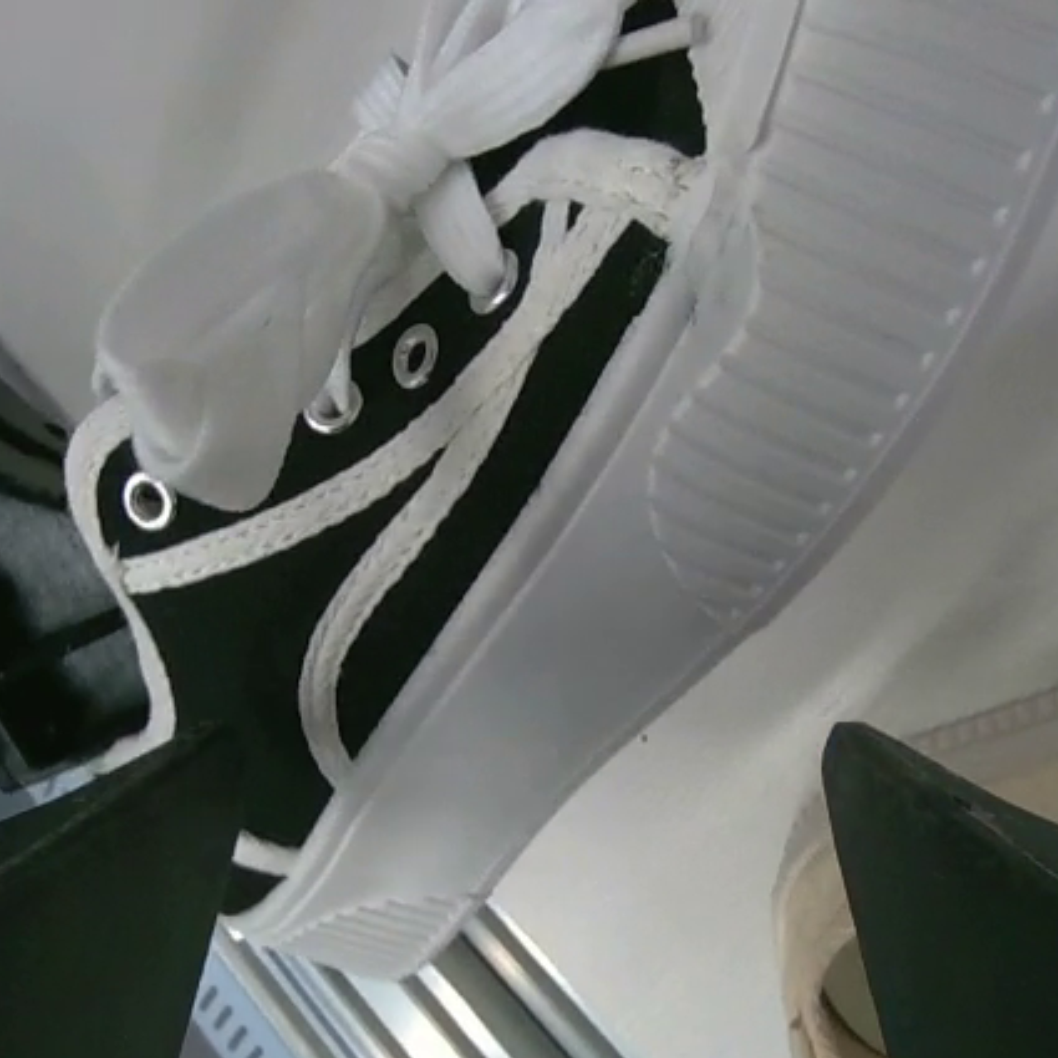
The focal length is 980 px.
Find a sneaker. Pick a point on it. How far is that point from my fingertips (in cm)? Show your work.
Where the fingertips would meet: pixel (533, 738), depth ≈ 14.9 cm
Sneaker: pixel (489, 416), depth ≈ 12.0 cm
Forward = object depth - fingertip depth = 12.0 - 14.9 = -2.9 cm
Right of the fingertips ≈ -0.5 cm
Down from the fingertips ≈ -4.3 cm
Straight-line distance = sqrt(forward^2 + right^2 + down^2) = sqrt((-2.9)^2 + (-0.5)^2 + (-4.3)^2) = 5.2 cm
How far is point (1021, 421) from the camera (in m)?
0.24
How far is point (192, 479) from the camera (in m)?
0.11
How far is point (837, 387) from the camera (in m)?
0.10
